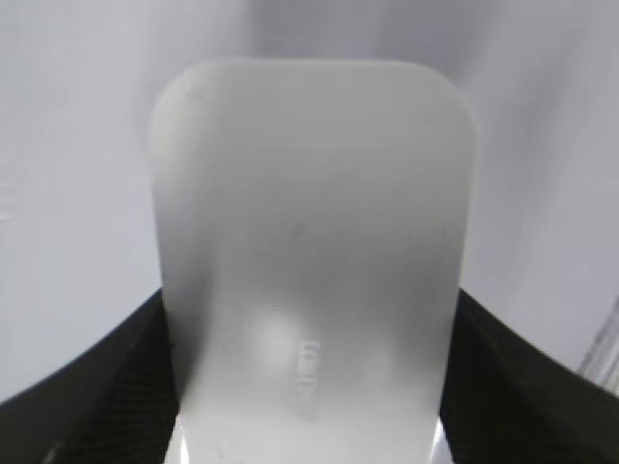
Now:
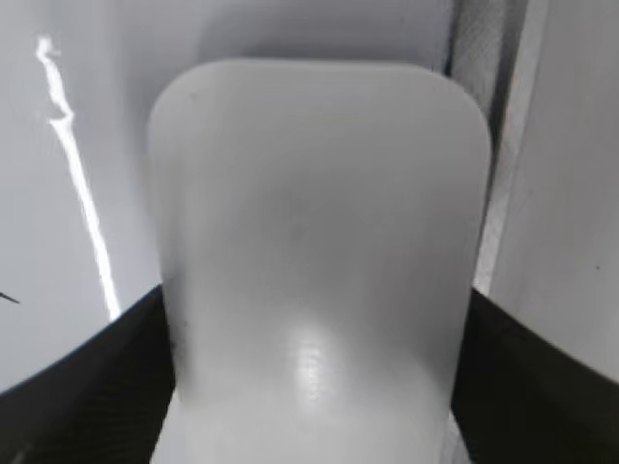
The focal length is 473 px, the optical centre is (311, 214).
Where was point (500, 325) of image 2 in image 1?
on the gripper
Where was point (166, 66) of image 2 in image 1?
[523, 135]
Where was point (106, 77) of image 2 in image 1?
[481, 133]
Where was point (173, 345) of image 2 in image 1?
on the gripper
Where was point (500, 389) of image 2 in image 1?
on the gripper
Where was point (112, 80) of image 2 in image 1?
[484, 135]
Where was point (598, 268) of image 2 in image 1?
out of view
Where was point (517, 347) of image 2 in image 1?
on the gripper
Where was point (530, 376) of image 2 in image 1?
on the gripper
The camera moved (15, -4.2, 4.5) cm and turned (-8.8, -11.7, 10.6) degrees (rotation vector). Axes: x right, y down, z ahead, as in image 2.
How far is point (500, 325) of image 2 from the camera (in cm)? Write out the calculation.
Match in image 1: it moves with the camera, so can't triangulate
Estimated depth ≈ 9.5 cm
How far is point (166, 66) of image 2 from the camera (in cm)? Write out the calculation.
Match in image 1: (523, 135)
Lens distortion: small
Without the rotation = (523, 135) rotated by (8.8, 11.7, -10.6) degrees = (637, -12)
Parallax in x = 637 − 166 = 471 px
Pixels from centre = 637 − 311 = 326 px
Depth = (focal length × move right − pixels from centre × move ahead) / parallax = (473 × 15 − 326 × 4.5) / 471 = (7095 − 1467) / 471 = 5628 / 471 = 11.9 cm
